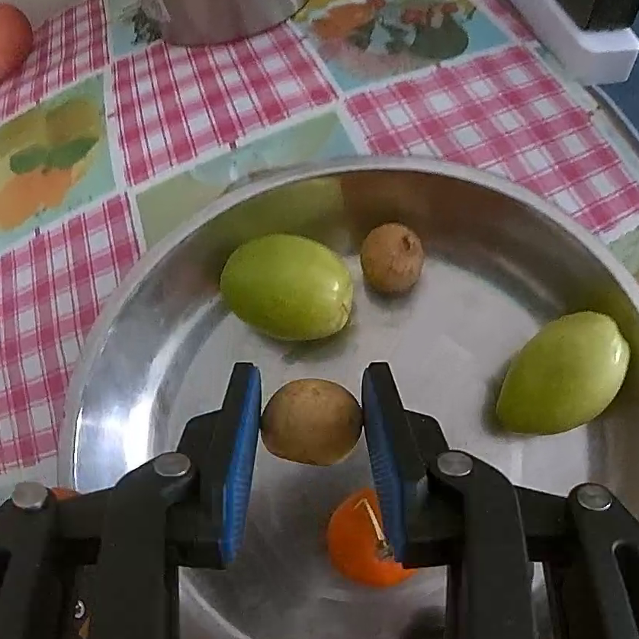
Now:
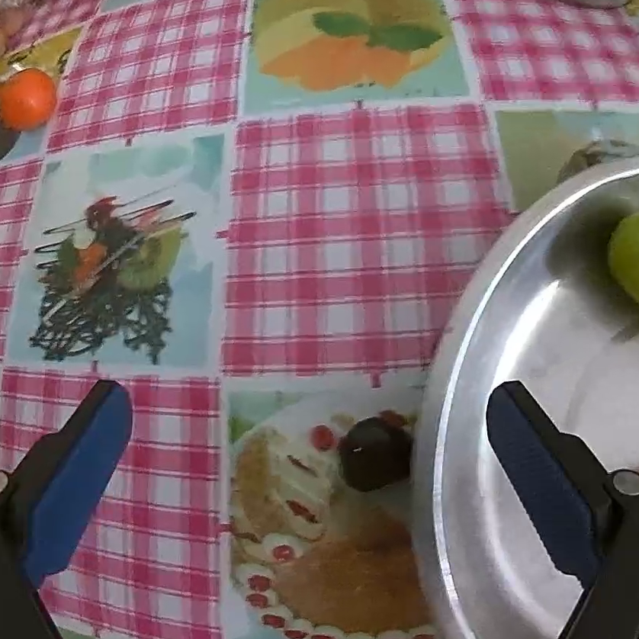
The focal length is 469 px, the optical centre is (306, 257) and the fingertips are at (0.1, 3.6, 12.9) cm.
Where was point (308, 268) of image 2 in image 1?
[17, 382]
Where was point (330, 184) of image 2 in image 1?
[22, 308]
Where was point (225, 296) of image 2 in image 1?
out of view
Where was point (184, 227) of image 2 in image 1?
out of view
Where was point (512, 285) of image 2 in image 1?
[121, 360]
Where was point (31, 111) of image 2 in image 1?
out of view
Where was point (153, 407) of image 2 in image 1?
out of view
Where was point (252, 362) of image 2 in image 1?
out of view
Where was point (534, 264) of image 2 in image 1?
[143, 335]
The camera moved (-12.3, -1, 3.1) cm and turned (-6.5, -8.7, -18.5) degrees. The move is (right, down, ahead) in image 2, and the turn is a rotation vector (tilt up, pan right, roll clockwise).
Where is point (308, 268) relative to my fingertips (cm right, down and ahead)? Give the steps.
In image 1: (17, 382)
Lens distortion: too large to triangulate
Depth by eye ≈ 18.8 cm
Right of the camera = (x − centre x) × depth / focal length = (308 − 306) × 18.8 / 469 = 0.1 cm
Down from the camera = (y − centre y) × depth / focal length = (268 − 257) × 18.8 / 469 = 0.4 cm
From the fingertips = (right, down, depth) − fingertips = (0.1, 0.4, 18.8) − (0.1, 3.6, 12.9) = (0.0, -3.2, 5.9) cm
Between the fingers? no
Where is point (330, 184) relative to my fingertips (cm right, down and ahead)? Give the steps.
In image 1: (22, 308)
Lens distortion: too large to triangulate
Depth by eye ≈ 20.1 cm
Right of the camera = (x − centre x) × depth / focal length = (330 − 306) × 20.1 / 469 = 1.0 cm
Down from the camera = (y − centre y) × depth / focal length = (184 − 257) × 20.1 / 469 = -3.1 cm
From the fingertips = (right, down, depth) − fingertips = (1.0, -3.1, 20.1) − (0.1, 3.6, 12.9) = (0.9, -6.7, 7.2) cm
Between the fingers? no
